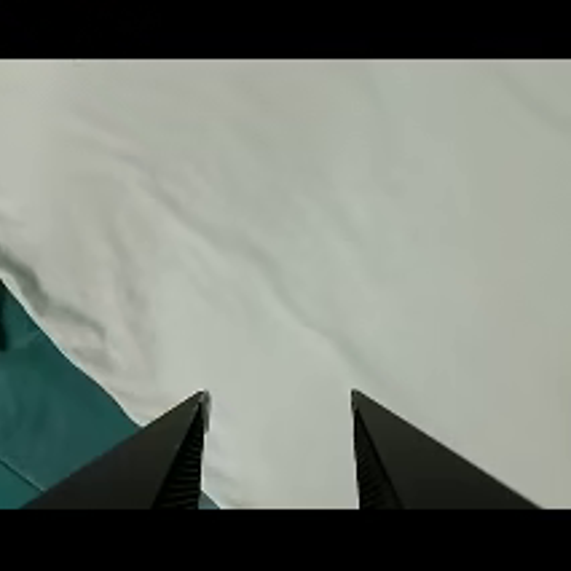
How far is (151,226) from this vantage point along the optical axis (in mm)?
407

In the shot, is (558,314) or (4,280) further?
(4,280)

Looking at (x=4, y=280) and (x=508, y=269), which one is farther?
(x=4, y=280)

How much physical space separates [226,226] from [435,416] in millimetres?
170

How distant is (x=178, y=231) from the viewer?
15.78 inches

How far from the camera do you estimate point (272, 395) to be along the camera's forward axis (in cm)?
39.9

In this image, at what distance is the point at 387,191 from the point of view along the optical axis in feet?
1.13

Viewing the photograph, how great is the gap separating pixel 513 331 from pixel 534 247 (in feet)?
0.15

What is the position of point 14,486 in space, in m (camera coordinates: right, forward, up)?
(-0.236, 0.515, -0.176)

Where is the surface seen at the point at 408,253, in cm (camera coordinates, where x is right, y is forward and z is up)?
(6.8, 34.6, 1.8)

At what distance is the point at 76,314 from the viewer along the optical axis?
1.458 feet

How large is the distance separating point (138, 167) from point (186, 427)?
0.30 meters

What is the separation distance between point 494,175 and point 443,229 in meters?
0.04

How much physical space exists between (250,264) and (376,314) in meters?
0.09

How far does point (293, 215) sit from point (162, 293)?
0.364ft

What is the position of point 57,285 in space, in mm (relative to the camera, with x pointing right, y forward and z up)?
(-168, 445, 0)

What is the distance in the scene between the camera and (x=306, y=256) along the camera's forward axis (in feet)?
1.22

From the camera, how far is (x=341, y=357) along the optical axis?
1.228ft

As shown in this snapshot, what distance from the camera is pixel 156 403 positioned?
1.433ft

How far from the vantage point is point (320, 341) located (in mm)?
378
